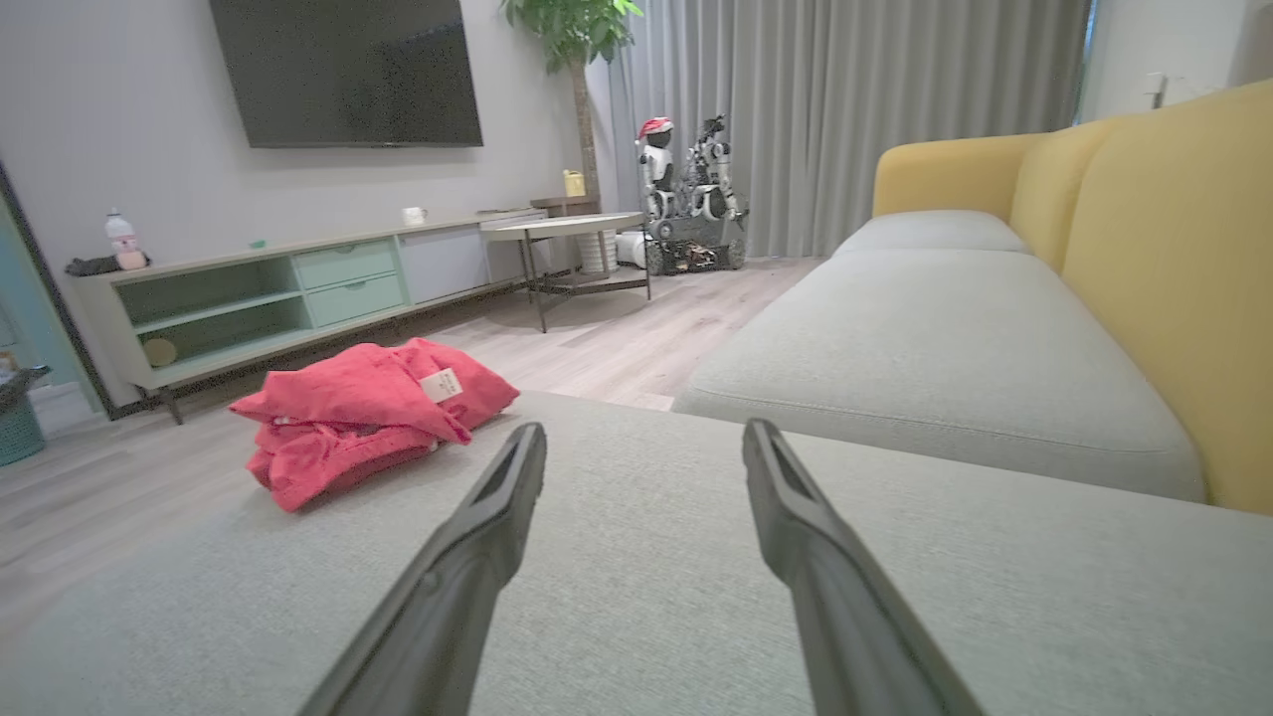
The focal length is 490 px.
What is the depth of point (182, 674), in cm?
26.1
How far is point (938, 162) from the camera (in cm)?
230.9
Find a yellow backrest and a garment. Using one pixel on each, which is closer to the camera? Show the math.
Yellow backrest: pixel (1164, 260), depth ~ 63.2 cm
Garment: pixel (367, 414), depth ~ 40.6 cm
Compare the depths: 40.6 < 63.2
Answer: garment
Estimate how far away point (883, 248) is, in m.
1.489
